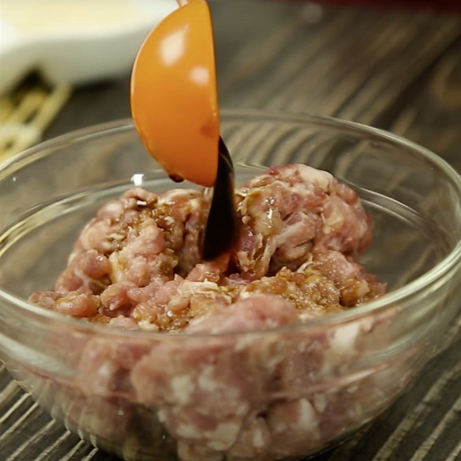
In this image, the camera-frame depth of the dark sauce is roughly 50.9 cm.
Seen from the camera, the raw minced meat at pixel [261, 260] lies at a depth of 49.8 cm.
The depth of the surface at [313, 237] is 51.1 cm.
